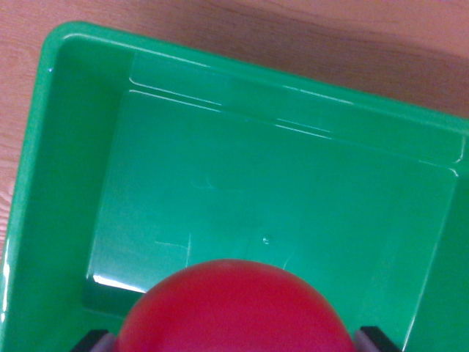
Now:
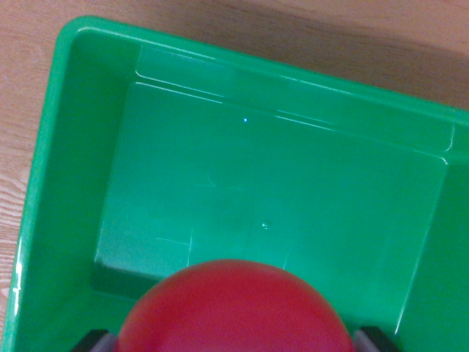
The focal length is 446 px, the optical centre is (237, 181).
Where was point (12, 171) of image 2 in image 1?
[0, 184]
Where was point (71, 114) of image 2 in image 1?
[59, 126]
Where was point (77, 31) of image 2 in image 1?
[65, 37]
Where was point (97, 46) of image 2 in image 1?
[86, 53]
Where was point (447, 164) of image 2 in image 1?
[457, 176]
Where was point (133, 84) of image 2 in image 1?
[127, 92]
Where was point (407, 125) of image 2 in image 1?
[418, 136]
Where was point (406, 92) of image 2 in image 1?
[414, 100]
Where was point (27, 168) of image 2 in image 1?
[15, 178]
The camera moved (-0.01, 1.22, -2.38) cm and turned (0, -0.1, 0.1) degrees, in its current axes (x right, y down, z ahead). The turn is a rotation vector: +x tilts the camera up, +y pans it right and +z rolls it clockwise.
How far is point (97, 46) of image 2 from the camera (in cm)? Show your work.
Match in image 1: (86, 53)
Lens distortion: small
Corrected for the turn = (86, 53) rotated by (0, 0.1, -0.1) degrees = (87, 53)
Parallax in x = 87 - 97 = -10 px
Pixels from centre = 87 - 237 = -150 px
Depth = (focal length * move right - pixels from centre * move ahead) / parallax = (446 * (-0.01) - (-150) * (-2.38)) / (-10) = (-4.46 - 357) / (-10) = -361.46 / (-10) = 36.1 cm
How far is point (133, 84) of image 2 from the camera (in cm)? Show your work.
Match in image 1: (127, 92)
Lens distortion: small
Corrected for the turn = (127, 92) rotated by (0, 0.1, -0.1) degrees = (128, 92)
Parallax in y = 92 - 84 = 8 px, too small to triangulate
Depth by eye ~ 46.0 cm
